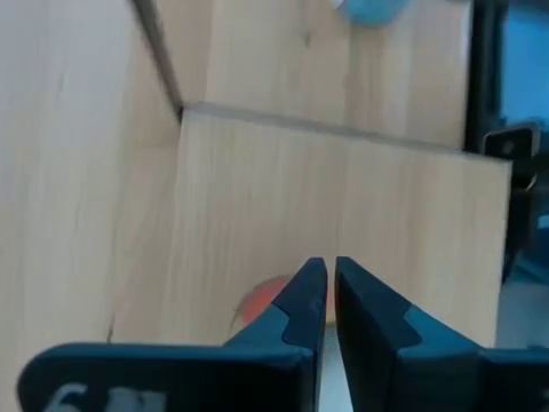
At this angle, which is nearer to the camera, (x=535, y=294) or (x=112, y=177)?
(x=112, y=177)

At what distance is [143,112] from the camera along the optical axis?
232 millimetres

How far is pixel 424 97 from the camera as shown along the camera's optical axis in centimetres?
26.3

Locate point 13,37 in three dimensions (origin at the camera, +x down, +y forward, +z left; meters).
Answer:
(-0.098, 0.221, 0.152)

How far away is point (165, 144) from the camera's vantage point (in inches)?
9.19

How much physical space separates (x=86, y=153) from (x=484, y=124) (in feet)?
0.883

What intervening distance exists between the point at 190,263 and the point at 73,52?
149 millimetres

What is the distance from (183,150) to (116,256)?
0.085 metres

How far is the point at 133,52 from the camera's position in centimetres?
23.2

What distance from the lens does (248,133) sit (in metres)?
0.196

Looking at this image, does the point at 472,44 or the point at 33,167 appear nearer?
the point at 33,167

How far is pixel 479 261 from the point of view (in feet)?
0.703

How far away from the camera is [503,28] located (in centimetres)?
27.7

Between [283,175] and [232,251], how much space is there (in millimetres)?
48

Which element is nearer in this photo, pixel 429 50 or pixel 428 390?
pixel 428 390

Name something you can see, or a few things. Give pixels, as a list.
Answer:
- reddish can (264, 300)

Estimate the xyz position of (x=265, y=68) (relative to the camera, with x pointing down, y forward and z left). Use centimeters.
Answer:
(-9.1, 24.5, 0.5)

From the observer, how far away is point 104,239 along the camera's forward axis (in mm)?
226
